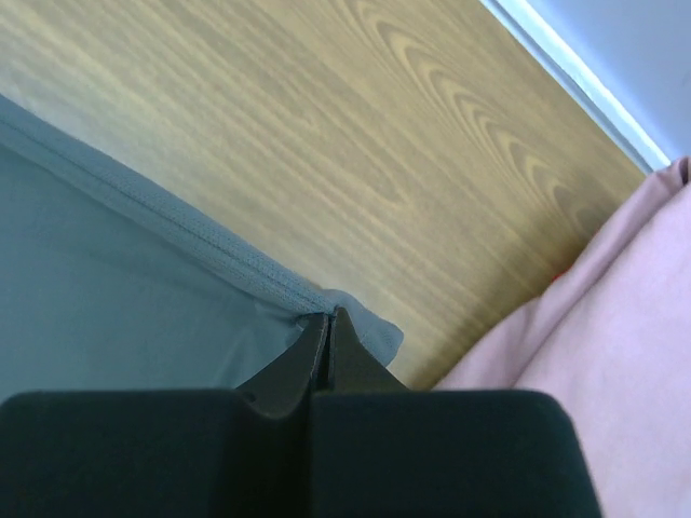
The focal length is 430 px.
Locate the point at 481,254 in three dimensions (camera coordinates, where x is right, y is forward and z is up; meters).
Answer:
(0.079, 0.254, 0.004)

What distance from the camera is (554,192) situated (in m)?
0.27

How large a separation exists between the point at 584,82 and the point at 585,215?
0.09 m

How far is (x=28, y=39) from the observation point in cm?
19.3

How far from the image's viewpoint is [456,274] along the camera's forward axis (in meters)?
0.25

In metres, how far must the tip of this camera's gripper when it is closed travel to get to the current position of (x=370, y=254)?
0.09

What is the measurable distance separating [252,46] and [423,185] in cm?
11.9

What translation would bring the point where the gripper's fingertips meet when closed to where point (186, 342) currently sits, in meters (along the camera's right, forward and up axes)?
(-0.071, 0.051, -0.019)

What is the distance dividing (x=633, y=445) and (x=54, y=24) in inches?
13.05

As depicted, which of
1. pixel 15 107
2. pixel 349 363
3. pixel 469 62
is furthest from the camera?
pixel 469 62

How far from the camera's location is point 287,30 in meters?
0.23

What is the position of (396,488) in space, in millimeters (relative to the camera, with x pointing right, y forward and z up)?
(3, 29, -16)

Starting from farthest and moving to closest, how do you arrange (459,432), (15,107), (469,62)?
(469,62), (15,107), (459,432)

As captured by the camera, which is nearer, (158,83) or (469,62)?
(158,83)

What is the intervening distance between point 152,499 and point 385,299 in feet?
0.69

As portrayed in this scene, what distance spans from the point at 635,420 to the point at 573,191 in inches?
5.73

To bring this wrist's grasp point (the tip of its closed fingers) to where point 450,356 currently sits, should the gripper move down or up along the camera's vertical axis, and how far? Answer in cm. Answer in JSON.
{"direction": "down", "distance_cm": 3.6}

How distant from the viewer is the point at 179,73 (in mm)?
210

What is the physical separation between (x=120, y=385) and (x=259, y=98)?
0.16 meters

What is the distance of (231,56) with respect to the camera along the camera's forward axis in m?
0.22

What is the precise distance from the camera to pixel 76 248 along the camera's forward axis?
0.19 metres

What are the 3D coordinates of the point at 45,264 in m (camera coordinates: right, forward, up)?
(-0.134, 0.186, -0.002)

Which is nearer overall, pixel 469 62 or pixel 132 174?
pixel 132 174

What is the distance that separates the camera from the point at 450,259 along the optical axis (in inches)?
9.76

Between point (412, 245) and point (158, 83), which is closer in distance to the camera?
point (158, 83)

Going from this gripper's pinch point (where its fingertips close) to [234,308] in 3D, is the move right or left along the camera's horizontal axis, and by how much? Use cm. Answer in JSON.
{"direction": "left", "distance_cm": 4.9}

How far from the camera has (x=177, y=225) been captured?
0.19m
